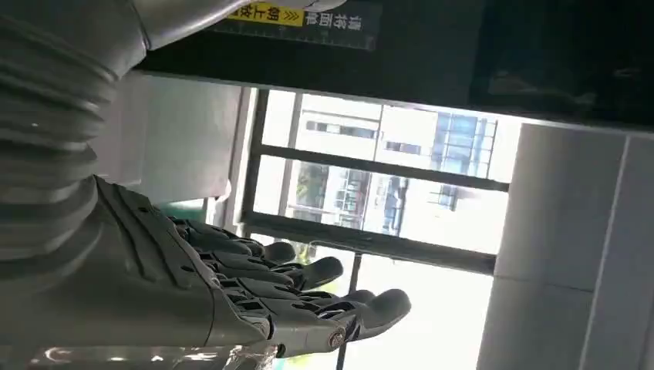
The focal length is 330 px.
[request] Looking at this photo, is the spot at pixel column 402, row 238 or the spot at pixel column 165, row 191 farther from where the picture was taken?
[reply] spot at pixel column 402, row 238
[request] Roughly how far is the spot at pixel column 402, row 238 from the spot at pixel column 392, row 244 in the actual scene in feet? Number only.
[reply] 0.3
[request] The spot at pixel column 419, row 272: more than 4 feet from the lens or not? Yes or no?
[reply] Yes.
